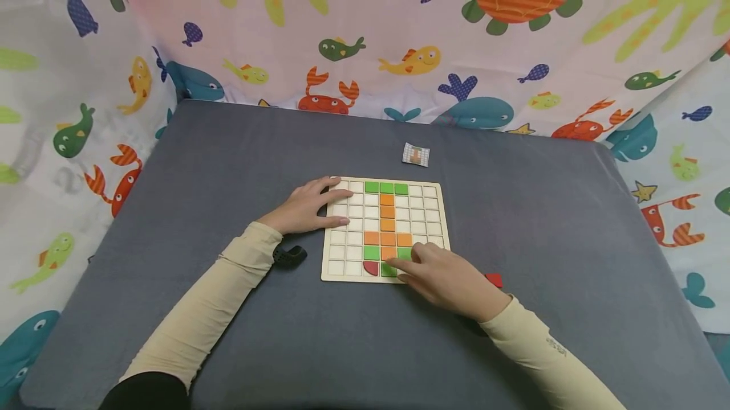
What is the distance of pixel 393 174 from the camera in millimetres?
562

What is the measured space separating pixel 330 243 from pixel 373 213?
4.02 inches

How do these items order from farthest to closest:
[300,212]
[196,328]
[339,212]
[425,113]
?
[425,113] > [339,212] > [300,212] > [196,328]

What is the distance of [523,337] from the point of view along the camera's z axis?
12.90 inches

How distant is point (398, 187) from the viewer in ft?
1.79

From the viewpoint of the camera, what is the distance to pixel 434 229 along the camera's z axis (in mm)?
506

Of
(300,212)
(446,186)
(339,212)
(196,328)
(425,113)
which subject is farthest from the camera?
(425,113)

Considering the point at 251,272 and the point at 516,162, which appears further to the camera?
the point at 516,162

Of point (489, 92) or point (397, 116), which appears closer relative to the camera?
point (489, 92)

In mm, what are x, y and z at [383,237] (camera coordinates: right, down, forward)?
(35, 63, 485)

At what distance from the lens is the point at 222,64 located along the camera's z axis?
54.0cm

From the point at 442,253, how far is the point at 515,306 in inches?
4.40

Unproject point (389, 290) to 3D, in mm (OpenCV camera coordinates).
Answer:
(42, 153, 447)

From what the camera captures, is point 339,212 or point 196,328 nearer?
point 196,328

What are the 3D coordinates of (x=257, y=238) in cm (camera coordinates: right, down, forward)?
(-15.1, 5.3, 39.4)

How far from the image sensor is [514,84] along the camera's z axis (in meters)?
0.56

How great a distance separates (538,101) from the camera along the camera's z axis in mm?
594

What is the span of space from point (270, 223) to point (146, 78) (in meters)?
0.36

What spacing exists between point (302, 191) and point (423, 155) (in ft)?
0.91

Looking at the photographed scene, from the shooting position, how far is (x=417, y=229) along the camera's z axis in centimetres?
50.2

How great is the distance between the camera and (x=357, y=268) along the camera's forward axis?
0.46 meters

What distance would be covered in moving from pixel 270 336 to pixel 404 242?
26.2cm

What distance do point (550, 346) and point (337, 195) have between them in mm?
378
